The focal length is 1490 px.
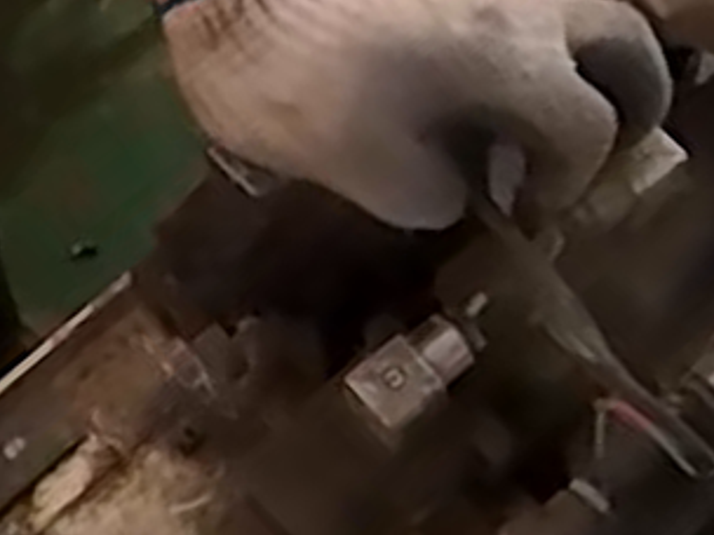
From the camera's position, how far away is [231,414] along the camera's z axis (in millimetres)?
756

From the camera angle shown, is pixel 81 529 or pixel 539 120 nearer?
pixel 539 120

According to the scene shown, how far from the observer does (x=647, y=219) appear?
22.40 inches

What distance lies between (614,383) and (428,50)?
5.52 inches

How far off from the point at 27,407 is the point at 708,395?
372 millimetres

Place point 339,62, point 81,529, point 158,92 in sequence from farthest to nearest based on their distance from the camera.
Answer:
point 158,92
point 81,529
point 339,62

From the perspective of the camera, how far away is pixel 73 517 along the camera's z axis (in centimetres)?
74.6

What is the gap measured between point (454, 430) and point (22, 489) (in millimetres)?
294

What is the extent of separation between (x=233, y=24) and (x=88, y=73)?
745 millimetres

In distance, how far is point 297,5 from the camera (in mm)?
460

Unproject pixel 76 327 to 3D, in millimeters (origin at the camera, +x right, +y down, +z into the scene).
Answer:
(-149, 32, 790)

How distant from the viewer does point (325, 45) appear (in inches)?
17.88

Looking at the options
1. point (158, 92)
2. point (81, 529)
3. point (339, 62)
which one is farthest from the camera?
point (158, 92)

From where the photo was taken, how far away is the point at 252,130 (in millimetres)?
464

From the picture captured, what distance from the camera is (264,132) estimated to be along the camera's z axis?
462 mm

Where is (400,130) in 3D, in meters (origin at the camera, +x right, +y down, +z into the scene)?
(0.013, -0.042, 0.460)

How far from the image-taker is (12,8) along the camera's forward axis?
3.966 feet

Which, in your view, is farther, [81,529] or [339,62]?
[81,529]

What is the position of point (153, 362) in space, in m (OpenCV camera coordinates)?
(-0.105, 0.049, 0.772)

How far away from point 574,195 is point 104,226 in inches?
26.82

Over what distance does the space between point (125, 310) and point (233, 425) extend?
8.2 centimetres

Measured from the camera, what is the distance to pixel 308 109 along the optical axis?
0.453m

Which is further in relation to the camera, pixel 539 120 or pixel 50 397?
pixel 50 397
